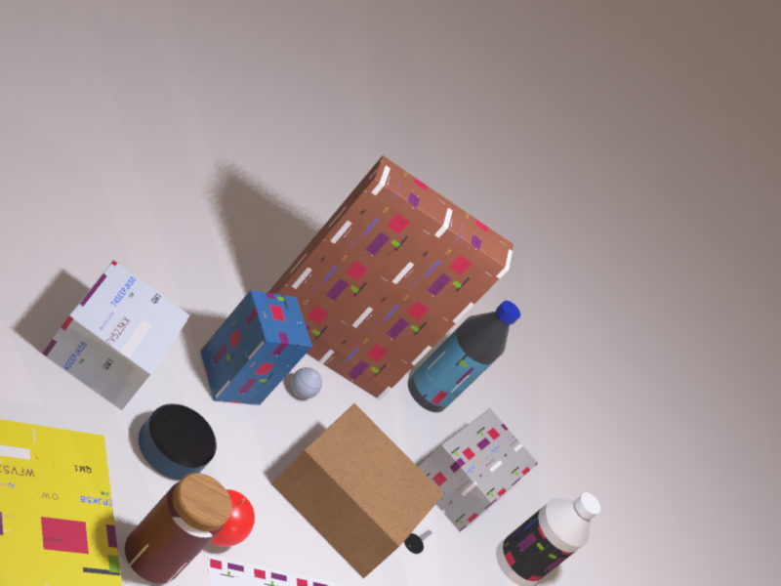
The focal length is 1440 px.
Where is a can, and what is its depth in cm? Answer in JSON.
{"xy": [177, 440], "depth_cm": 160.8}
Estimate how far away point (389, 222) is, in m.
1.727
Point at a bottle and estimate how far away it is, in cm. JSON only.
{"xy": [547, 539], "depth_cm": 178.0}
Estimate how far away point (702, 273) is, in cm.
263.5
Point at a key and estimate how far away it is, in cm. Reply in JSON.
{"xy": [416, 542], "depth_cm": 177.2}
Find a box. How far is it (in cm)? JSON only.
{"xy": [255, 348], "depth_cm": 167.1}
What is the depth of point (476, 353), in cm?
187.0
